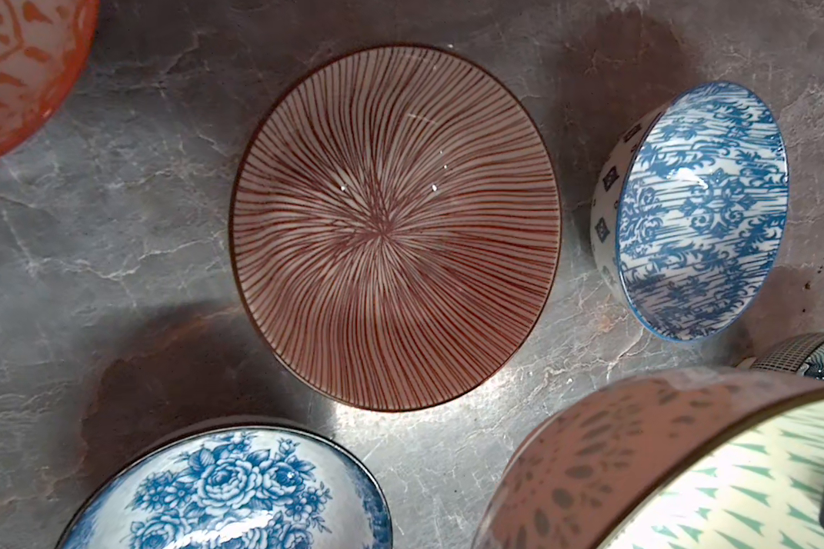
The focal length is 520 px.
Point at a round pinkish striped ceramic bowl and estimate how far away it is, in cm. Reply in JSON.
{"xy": [396, 215], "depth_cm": 21.4}
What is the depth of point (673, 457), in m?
0.079
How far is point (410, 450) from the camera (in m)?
0.278
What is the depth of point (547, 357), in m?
0.304
